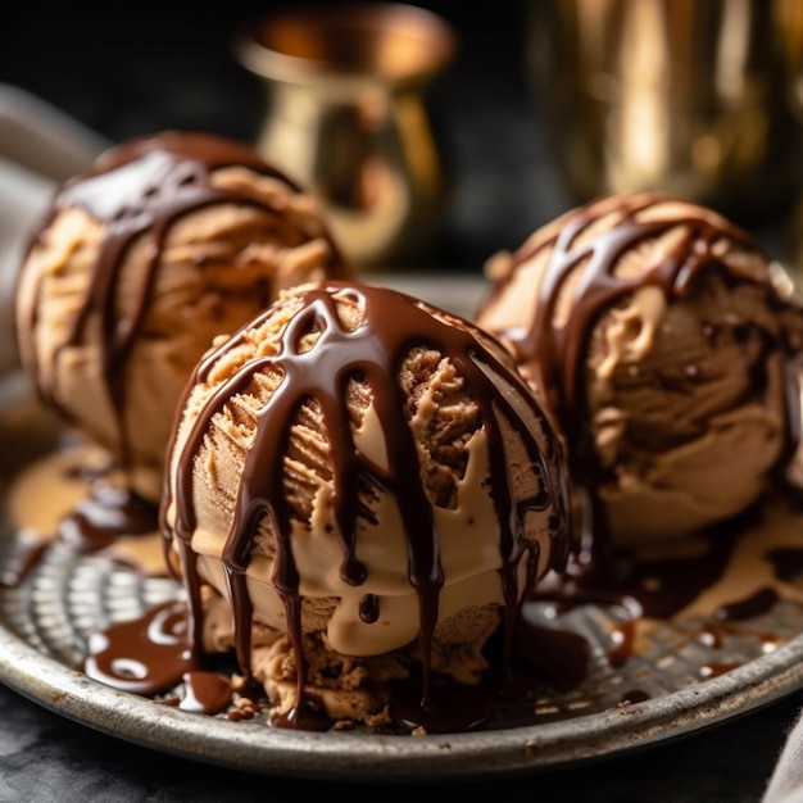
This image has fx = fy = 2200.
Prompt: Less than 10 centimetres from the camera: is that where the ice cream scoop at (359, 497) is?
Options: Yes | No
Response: No

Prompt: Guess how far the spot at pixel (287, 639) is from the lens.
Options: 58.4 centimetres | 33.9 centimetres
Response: 33.9 centimetres

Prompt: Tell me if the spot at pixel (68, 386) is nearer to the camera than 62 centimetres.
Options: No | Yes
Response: Yes

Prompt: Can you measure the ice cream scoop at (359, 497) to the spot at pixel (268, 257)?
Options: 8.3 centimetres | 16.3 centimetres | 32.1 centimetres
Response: 8.3 centimetres

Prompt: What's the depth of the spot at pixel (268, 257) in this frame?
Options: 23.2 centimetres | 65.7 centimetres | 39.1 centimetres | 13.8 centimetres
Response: 39.1 centimetres

